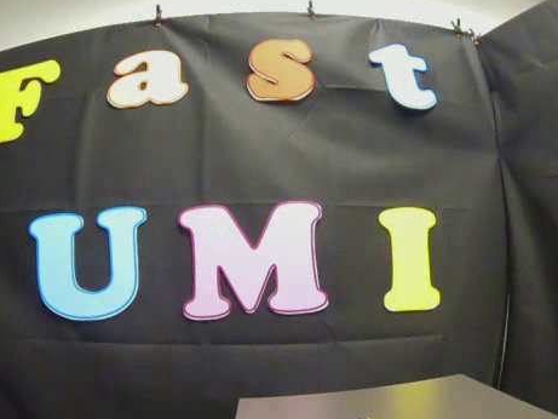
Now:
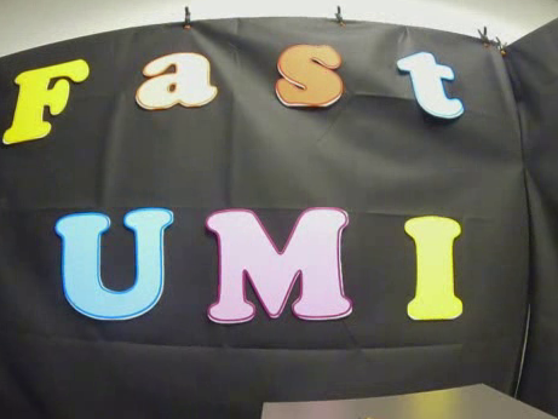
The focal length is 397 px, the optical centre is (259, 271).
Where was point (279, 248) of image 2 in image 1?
[252, 243]
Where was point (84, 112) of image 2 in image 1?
[55, 112]
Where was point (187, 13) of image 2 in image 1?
[158, 11]
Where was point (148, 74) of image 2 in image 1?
[119, 73]
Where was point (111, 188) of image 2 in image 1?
[84, 187]
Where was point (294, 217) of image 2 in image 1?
[267, 211]
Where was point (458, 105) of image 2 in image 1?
[431, 96]
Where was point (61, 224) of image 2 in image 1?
[34, 225]
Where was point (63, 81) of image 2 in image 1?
[35, 82]
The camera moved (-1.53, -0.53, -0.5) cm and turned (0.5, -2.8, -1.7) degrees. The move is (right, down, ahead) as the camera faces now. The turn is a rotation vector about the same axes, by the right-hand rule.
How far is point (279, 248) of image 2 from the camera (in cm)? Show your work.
Same point in image 1: (252, 243)
Lens distortion: small
Corrected for the turn = (252, 243) rotated by (-0.5, 2.8, 1.7) degrees = (272, 247)
Parallax in x = 272 − 279 = -7 px, too small to triangulate
Depth by eye ≈ 96.7 cm
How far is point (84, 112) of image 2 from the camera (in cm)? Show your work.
Same point in image 1: (55, 112)
Lens distortion: too large to triangulate
Depth by eye ≈ 100.0 cm
